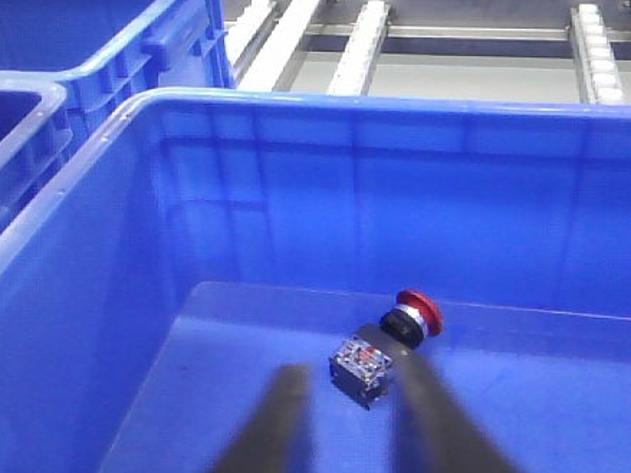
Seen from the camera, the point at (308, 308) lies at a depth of 52.1 centimeters.
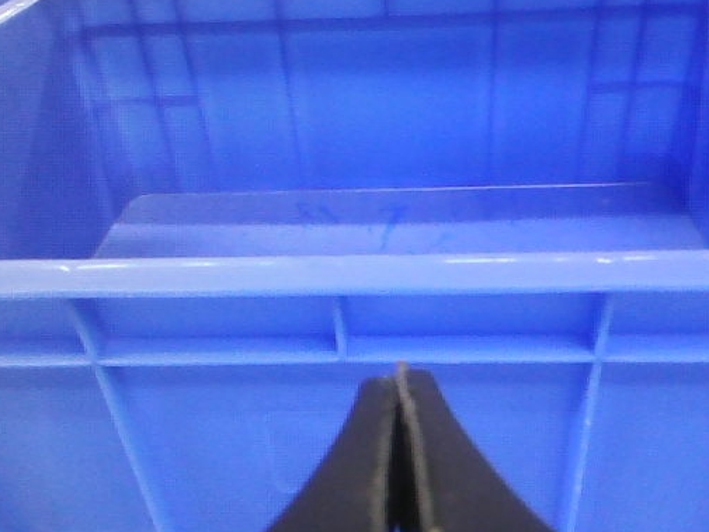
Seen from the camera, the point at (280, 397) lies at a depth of 20.9 centimeters.
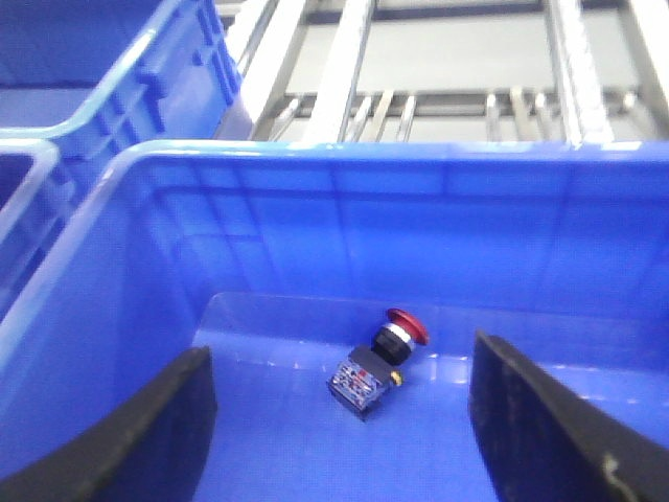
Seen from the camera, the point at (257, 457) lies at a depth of 36.2 centimeters.
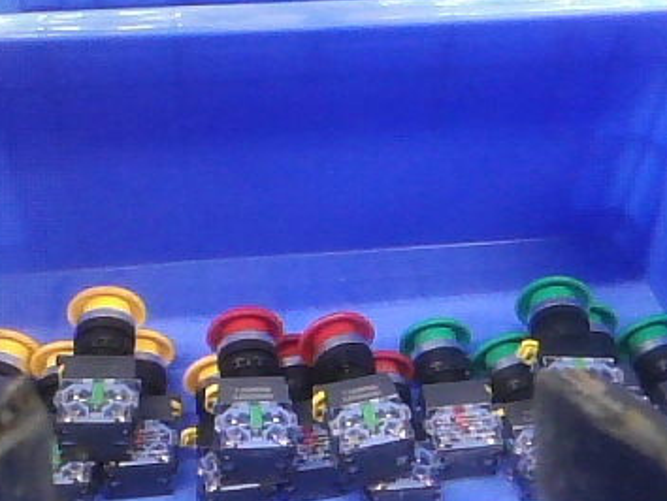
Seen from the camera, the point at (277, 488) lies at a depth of 43.0 centimeters.
